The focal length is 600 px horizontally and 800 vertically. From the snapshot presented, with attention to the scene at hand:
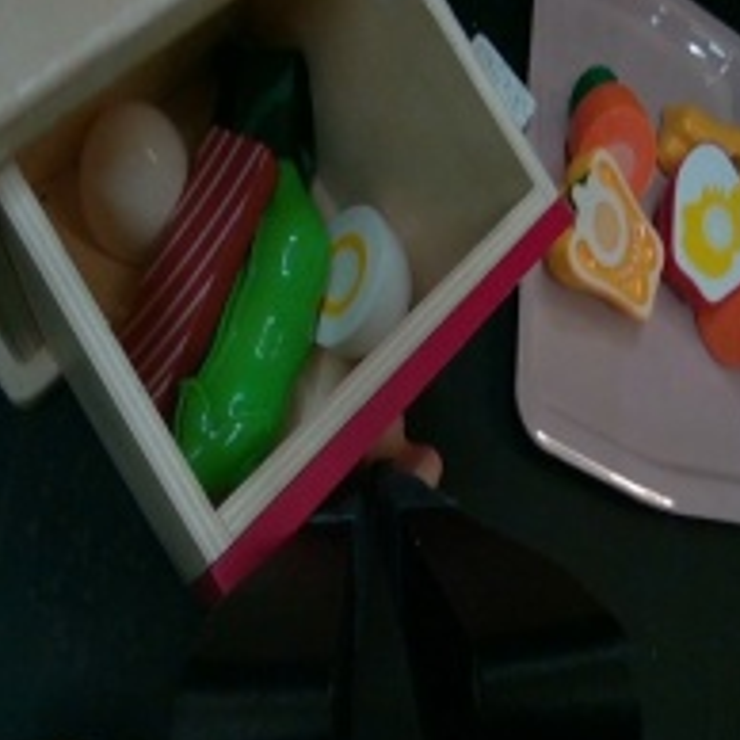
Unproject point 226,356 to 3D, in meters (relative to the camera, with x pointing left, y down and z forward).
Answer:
(0.042, -0.003, 0.172)

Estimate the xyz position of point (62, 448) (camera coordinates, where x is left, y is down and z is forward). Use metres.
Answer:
(0.103, 0.020, 0.194)

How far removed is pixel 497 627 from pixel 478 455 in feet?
0.57

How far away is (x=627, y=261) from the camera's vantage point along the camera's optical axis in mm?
277

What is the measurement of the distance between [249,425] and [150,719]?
81 mm

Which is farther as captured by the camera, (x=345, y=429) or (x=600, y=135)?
(x=600, y=135)

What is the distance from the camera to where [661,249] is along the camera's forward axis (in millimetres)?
288

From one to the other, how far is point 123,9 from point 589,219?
209mm

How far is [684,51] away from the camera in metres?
0.36

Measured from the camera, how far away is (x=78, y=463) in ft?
0.64

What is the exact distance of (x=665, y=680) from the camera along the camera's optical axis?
0.25 metres

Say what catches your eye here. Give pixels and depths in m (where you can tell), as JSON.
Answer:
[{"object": "drawer", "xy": [215, 268], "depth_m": 0.175}, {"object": "small knob", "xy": [413, 467]}]

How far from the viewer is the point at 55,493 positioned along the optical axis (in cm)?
18.9

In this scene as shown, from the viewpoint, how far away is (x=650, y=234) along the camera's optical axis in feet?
0.94

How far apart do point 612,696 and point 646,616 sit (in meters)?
0.21

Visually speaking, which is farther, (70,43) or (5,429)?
(5,429)

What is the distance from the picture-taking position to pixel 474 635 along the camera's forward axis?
7.6 centimetres
